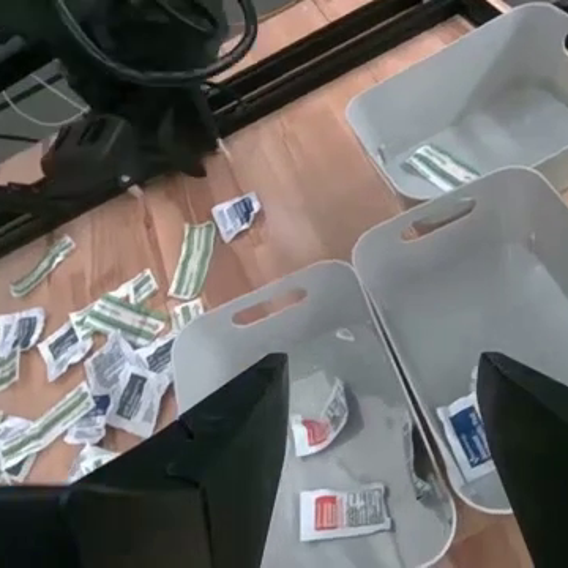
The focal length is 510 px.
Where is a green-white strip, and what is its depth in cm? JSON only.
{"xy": [198, 237], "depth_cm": 51.0}
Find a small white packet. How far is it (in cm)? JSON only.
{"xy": [341, 513], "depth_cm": 33.6}
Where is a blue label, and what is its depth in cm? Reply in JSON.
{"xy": [467, 425], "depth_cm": 32.9}
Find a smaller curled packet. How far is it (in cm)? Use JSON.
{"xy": [313, 431], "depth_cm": 36.9}
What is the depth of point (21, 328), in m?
0.509
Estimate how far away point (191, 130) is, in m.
0.551
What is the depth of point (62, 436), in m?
0.432
